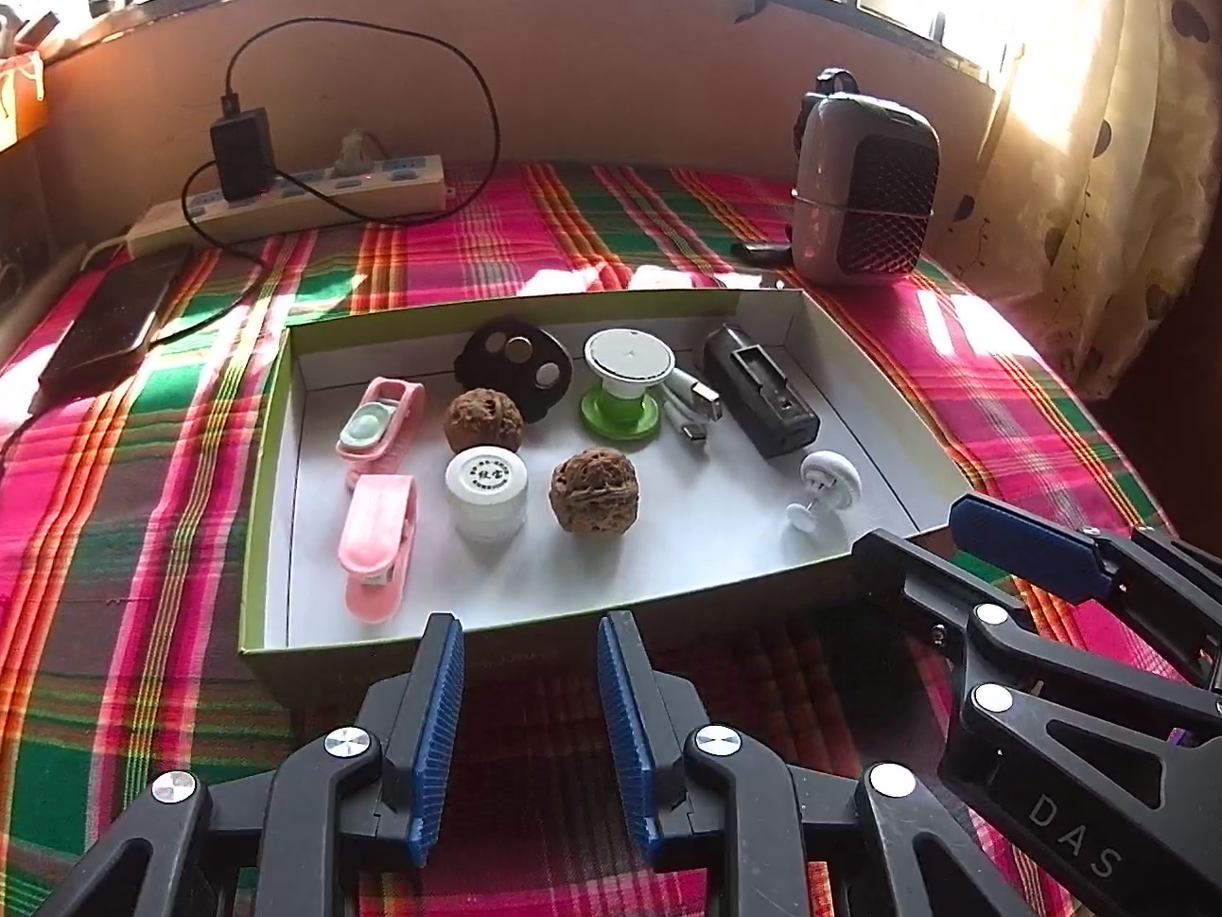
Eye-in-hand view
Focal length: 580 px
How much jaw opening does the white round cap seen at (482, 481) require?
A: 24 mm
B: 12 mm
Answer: A
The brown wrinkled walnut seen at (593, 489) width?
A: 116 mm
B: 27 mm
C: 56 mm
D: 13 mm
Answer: B
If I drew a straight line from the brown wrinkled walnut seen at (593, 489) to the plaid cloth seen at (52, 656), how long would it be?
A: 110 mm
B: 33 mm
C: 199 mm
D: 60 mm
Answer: C
